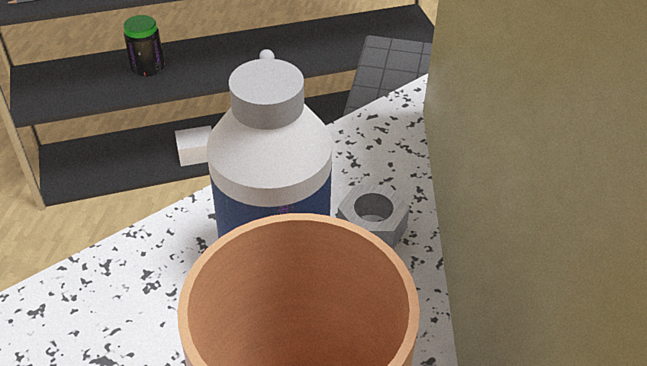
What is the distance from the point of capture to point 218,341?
0.864 ft

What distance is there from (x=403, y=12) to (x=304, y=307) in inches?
56.06

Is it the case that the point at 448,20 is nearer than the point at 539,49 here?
No

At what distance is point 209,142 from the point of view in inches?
12.34

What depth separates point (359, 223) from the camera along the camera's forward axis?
36.5cm

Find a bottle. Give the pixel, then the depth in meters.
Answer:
[268,149], 0.294 meters

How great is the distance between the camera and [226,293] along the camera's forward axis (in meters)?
0.253

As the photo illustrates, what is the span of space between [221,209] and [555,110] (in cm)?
16.7

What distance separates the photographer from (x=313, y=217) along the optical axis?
24.5 centimetres

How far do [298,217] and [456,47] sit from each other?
0.142 m

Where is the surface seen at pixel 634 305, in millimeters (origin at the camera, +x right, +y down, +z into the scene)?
(62, 24, 146)

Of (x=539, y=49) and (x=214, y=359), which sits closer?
(x=539, y=49)

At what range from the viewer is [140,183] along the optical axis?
1538mm

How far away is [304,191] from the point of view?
1.002 feet

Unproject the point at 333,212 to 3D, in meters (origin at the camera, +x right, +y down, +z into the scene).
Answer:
(0.006, 0.016, 0.393)

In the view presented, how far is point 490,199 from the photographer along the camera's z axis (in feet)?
0.883

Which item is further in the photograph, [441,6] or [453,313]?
[441,6]
